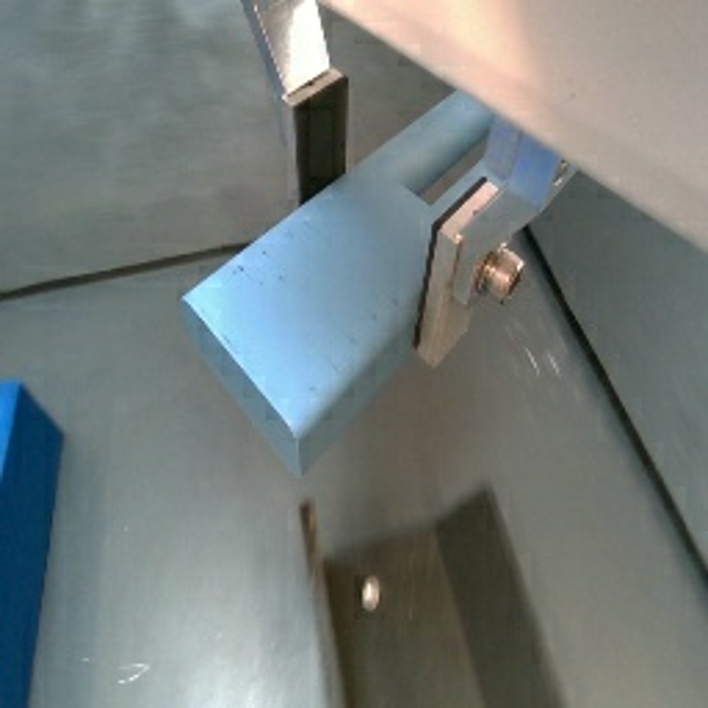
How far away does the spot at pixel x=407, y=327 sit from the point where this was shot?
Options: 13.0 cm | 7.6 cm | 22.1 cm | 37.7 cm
13.0 cm
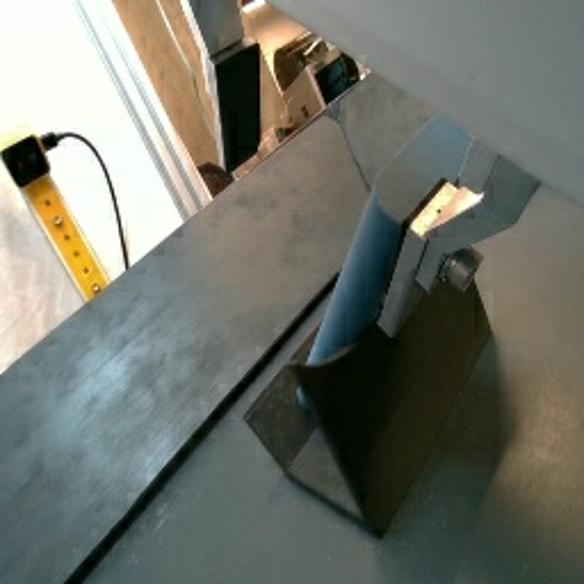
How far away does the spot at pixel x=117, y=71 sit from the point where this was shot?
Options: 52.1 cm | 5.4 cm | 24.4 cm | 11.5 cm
52.1 cm
